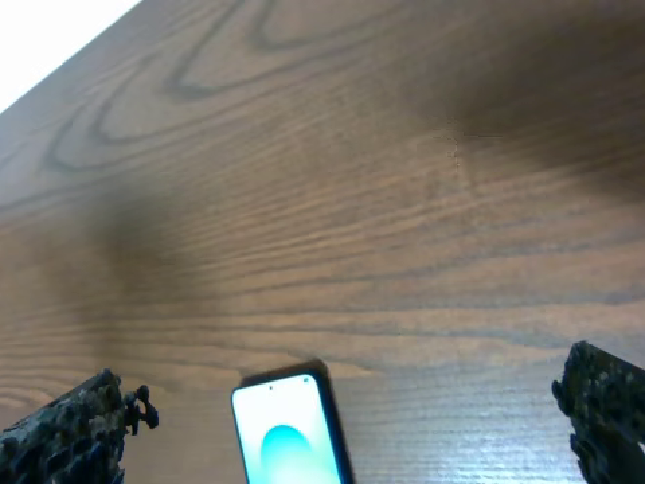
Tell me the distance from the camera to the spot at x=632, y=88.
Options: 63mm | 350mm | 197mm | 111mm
197mm
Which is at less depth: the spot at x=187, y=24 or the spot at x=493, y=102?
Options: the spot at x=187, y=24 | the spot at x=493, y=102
the spot at x=493, y=102
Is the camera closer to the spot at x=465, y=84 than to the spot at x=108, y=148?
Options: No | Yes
Yes
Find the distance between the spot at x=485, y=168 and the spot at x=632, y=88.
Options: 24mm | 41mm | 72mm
72mm
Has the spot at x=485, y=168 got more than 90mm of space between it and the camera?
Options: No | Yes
Yes
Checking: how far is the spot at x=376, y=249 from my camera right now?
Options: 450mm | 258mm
258mm
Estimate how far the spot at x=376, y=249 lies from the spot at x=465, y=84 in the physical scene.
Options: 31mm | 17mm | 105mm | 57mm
105mm
